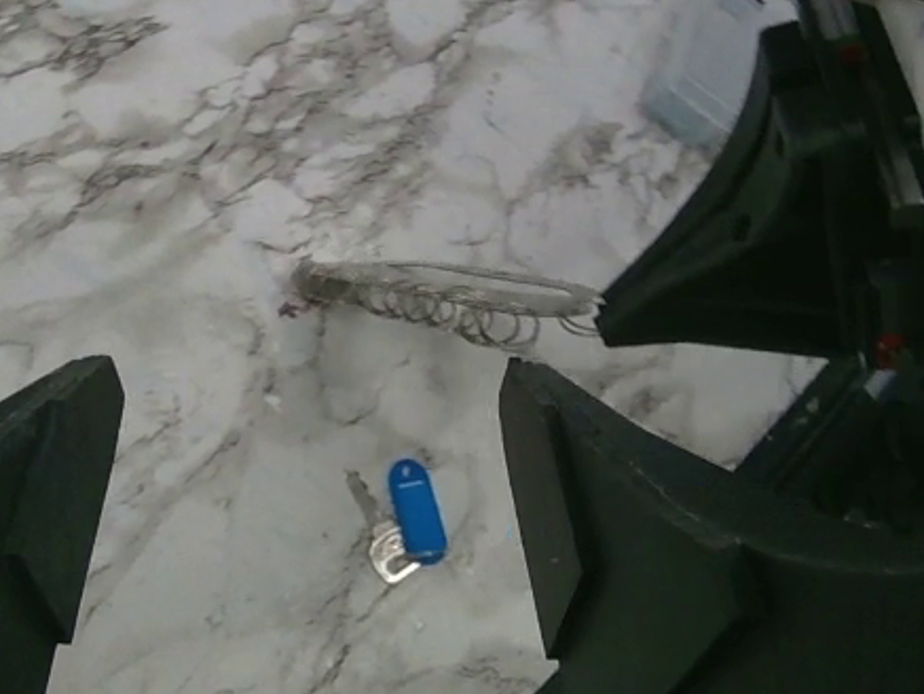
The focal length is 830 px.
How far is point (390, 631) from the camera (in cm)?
36.0
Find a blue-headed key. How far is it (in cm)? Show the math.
Position in the image: (411, 483)
Edges: (403, 459), (431, 563)
Span in the image = √((431 - 403)² + (563 - 459)²) = 108 px
Physical span ≈ 4.8 cm
Depth = focal length × physical span / span in the image = 830 × 4.8 / 108 = 36.9 cm
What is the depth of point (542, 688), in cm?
37.8
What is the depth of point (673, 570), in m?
0.08
